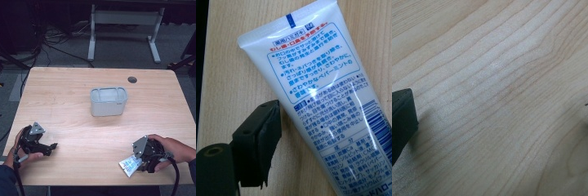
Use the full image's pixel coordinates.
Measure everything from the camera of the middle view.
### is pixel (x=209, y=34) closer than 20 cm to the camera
Yes.

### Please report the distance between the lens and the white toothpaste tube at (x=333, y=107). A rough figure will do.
9 cm.

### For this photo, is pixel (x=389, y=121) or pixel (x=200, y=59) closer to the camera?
Pixel (x=389, y=121).

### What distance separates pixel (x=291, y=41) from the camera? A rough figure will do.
10 cm.

